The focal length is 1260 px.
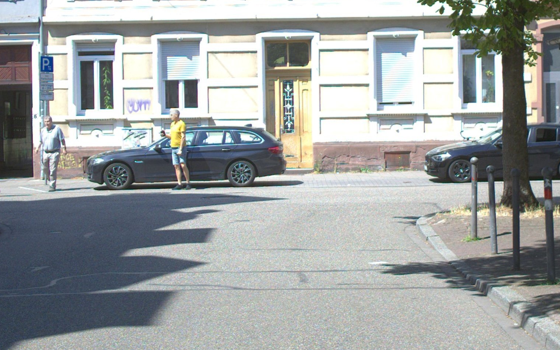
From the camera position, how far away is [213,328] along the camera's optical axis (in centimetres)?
970

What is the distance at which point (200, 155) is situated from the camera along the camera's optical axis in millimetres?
30361

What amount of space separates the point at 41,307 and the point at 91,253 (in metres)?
4.52

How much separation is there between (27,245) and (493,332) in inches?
352

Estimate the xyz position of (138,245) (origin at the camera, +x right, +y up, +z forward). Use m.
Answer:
(-1.83, -0.91, 16.39)

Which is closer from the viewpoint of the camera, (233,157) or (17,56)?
(233,157)

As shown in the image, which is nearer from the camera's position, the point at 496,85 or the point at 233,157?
the point at 233,157

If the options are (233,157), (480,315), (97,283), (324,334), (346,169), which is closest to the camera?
(324,334)

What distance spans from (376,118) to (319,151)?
1833 millimetres

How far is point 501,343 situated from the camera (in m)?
9.04

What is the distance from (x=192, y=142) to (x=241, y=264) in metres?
16.1

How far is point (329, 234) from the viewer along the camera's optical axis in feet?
56.8

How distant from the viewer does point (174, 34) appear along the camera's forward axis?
115 feet

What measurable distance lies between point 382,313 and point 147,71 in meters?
25.4

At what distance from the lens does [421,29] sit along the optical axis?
3497cm

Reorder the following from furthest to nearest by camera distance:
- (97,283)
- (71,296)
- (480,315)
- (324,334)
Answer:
1. (97,283)
2. (71,296)
3. (480,315)
4. (324,334)

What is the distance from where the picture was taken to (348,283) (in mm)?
12384

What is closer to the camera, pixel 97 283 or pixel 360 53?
pixel 97 283

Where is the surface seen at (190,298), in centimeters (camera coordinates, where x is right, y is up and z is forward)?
(-81, -110, 1137)

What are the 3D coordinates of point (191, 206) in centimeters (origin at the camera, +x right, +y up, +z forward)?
(-160, -57, 2299)

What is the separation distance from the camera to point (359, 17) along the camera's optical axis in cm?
3497

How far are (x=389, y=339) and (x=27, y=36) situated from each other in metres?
27.5

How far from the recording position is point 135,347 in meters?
8.90
